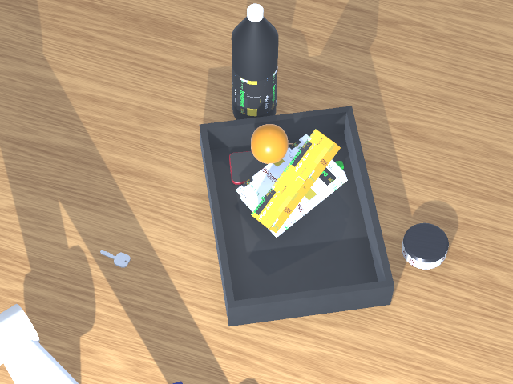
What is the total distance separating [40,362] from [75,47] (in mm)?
903

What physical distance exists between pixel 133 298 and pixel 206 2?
0.72 meters

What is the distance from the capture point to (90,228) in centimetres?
238.4

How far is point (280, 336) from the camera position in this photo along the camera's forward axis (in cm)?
226.8

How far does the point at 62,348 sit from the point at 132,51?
681 mm

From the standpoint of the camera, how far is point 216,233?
229.4 centimetres

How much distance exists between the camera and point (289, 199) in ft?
7.51

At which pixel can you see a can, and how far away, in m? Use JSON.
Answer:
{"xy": [425, 246], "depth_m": 2.328}

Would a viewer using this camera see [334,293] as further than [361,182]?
No

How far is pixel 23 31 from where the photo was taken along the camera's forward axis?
2.63 meters

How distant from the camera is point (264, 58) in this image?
91.47 inches

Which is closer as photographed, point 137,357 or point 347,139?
point 137,357

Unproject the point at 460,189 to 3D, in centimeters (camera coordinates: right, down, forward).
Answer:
(39.6, -0.5, 243.5)

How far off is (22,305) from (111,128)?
418 mm

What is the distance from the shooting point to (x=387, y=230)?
238.5 centimetres

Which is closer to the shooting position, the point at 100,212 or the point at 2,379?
the point at 2,379

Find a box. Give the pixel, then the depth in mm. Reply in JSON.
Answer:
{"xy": [296, 181], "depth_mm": 2293}

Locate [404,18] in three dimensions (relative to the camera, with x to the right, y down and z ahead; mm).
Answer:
(314, -368, 2659)

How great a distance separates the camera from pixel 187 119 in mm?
2518
